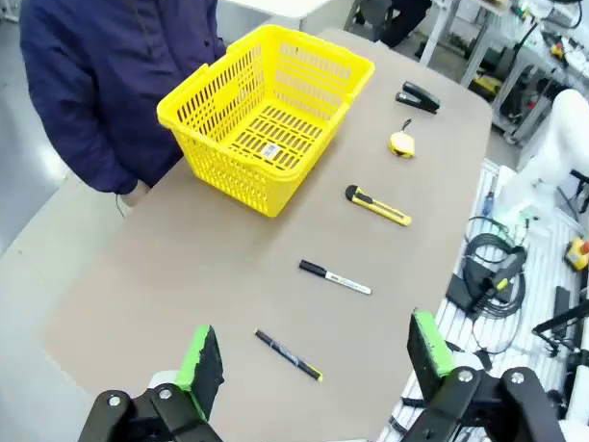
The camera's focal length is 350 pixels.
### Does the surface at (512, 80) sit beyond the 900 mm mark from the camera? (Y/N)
Y

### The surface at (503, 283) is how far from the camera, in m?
roughly 0.749 m

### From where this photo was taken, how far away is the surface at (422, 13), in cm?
roughly 215.0 cm

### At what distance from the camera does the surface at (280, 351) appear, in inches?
roughly 21.0 in

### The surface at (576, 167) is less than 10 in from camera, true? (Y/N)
N

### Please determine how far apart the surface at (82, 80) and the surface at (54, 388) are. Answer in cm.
roughly 135.8 cm

